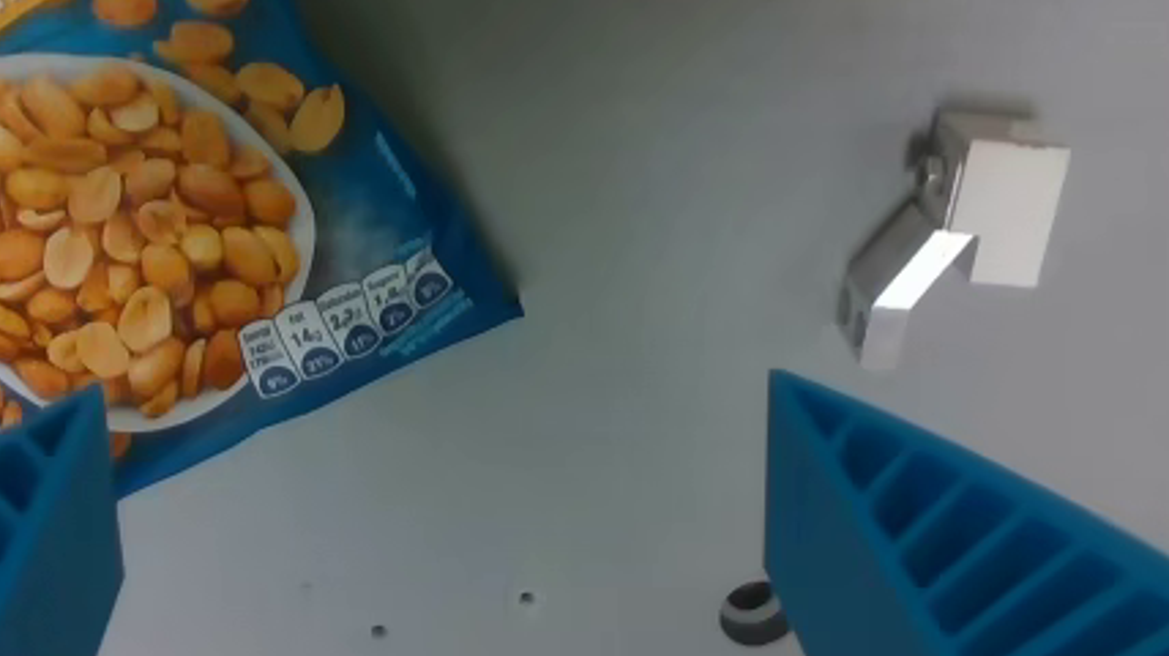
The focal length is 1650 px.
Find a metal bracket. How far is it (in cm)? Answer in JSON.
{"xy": [981, 211], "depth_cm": 26.8}
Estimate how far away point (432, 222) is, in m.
0.273
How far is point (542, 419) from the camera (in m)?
0.297
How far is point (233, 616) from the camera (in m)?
0.313
